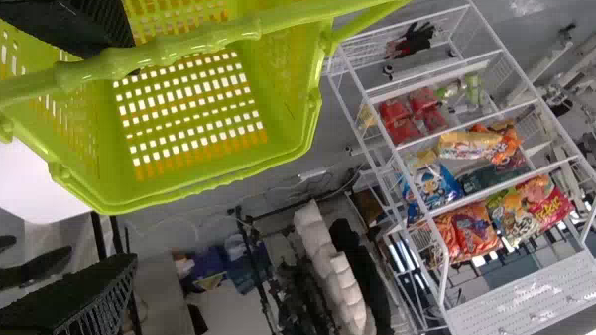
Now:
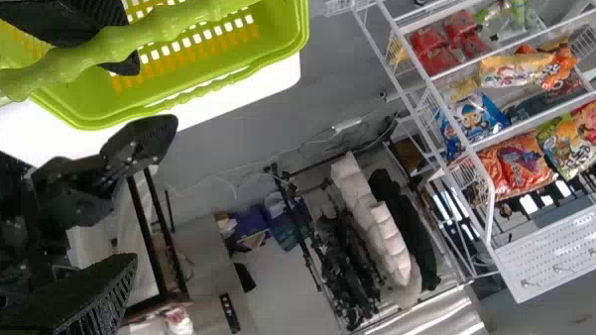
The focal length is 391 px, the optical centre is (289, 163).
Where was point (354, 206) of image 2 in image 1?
[314, 254]
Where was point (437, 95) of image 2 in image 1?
[401, 163]
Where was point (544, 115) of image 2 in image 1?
[493, 189]
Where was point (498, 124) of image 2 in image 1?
[453, 192]
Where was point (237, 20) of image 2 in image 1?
[249, 125]
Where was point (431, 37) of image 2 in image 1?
[397, 108]
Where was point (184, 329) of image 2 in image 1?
out of view
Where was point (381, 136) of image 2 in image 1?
[343, 186]
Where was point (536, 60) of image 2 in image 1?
[488, 139]
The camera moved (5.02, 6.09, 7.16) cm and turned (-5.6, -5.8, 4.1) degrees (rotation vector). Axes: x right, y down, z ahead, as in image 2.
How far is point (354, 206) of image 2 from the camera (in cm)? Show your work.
In image 1: (314, 254)
Lens distortion: small
Without the rotation = (314, 254) rotated by (5.6, 5.8, -4.1) degrees = (358, 212)
Disparity in y = 212 - 206 = 6 px, too small to triangulate
Estimated depth ≈ 331.7 cm
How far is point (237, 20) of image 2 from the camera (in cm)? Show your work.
In image 1: (249, 125)
Lens distortion: small
Without the rotation = (249, 125) rotated by (5.6, 5.8, -4.1) degrees = (284, 88)
Disparity in y = 88 - 20 = 68 px
Pixels from centre = 88 - 163 = -75 px
Depth = (focal length * move down - pixels from centre * move ahead) / disparity = (391 * 6.09 - (-75) * 7.16) / 68 = (2381.19 - (-537)) / 68 = 2918.19 / 68 = 42.9 cm
